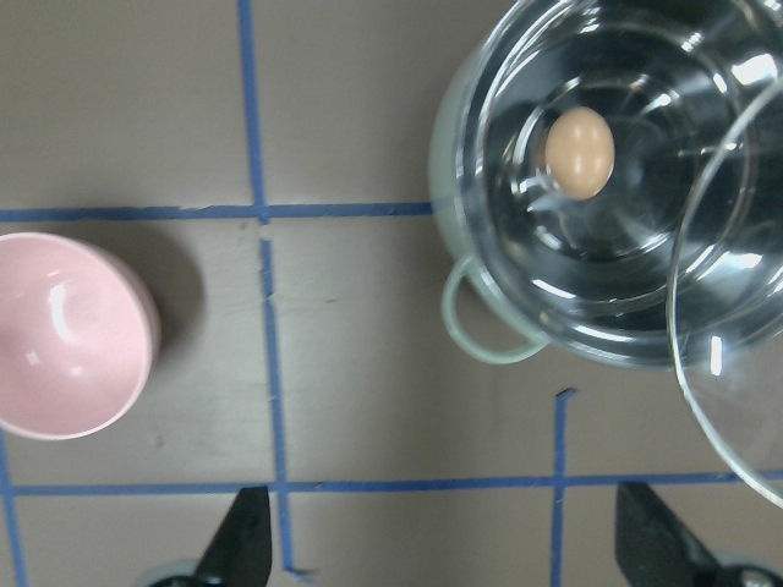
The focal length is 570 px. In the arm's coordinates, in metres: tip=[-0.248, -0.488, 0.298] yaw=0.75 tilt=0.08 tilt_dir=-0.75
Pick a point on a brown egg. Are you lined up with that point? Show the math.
Brown egg: pixel (580, 143)
Spot straight below the gripper: (408, 299)
Gap right in the image: about 0.106 m
Gap up in the image: about 0.115 m
Image right, in the arm's axes = (cos(yaw), sin(yaw)) = (cos(0.75), sin(0.75)) = (0.732, 0.682)
Image up, in the arm's axes = (-sin(yaw), cos(yaw)) = (-0.682, 0.732)
Move = gap right * image right + gap up * image up = 0.106 * (0.732, 0.682) + 0.115 * (-0.682, 0.732) = (-0.001, 0.156) m
Target = tip + move = (-0.248, -0.488) + (-0.001, 0.156) = (-0.249, -0.332) m
Distance to move = sqrt((-0.001)^2 + 0.156^2) = 0.156 m
Lined up (within 0.02 m)? 0.156 >= 0.02, so no
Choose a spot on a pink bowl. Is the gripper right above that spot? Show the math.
Pink bowl: pixel (80, 327)
Spot straight below the gripper: (408, 299)
Gap right in the image: about -0.264 m
Gap up in the image: about -0.019 m
Image right, in the arm's axes = (cos(yaw), sin(yaw)) = (cos(0.75), sin(0.75)) = (0.732, 0.682)
Image up, in the arm's axes = (-sin(yaw), cos(yaw)) = (-0.682, 0.732)
Move = gap right * image right + gap up * image up = -0.264 * (0.732, 0.682) + (-0.019) * (-0.682, 0.732) = (-0.180, -0.194) m
Target = tip + move = (-0.248, -0.488) + (-0.180, -0.194) = (-0.428, -0.682) m
Distance to move = sqrt((-0.180)^2 + (-0.194)^2) = 0.265 m
Lined up (within 0.02 m)? 0.265 >= 0.02, so no
